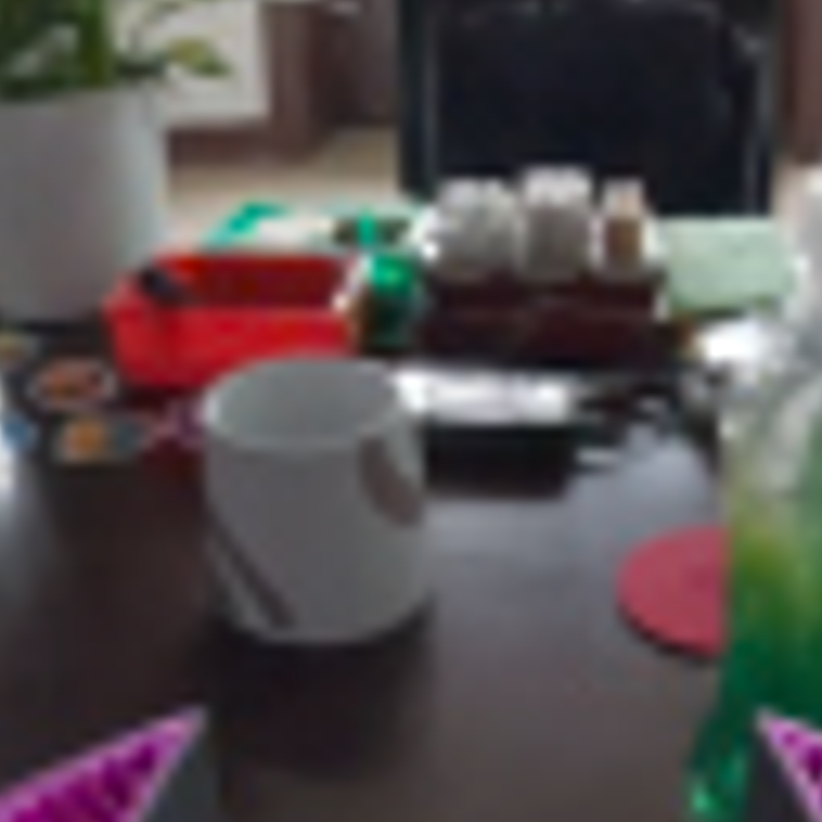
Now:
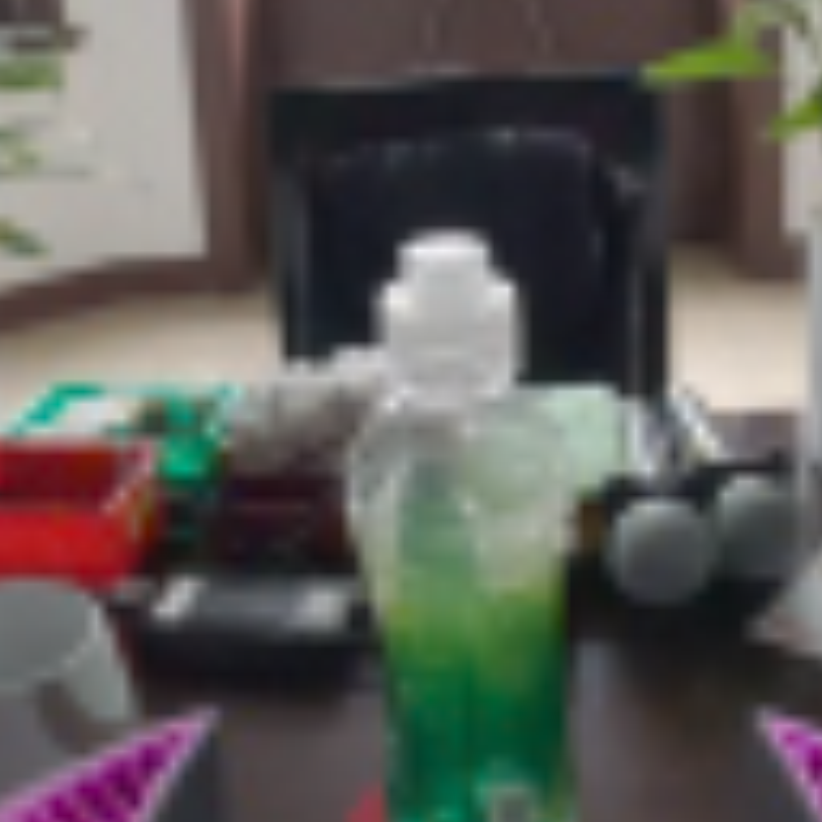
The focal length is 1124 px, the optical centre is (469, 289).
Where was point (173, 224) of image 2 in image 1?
[235, 90]
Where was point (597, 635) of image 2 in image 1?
hidden
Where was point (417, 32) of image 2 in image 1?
out of view
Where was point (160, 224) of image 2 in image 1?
[222, 90]
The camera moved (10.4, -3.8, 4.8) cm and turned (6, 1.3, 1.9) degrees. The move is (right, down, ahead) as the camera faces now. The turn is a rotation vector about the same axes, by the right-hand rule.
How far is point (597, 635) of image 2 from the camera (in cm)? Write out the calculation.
Same point in image 1: hidden, so can't triangulate
Estimated depth ≈ 53.1 cm
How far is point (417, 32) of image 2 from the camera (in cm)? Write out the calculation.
Same point in image 1: out of view, so can't triangulate
Estimated depth ≈ 369.1 cm
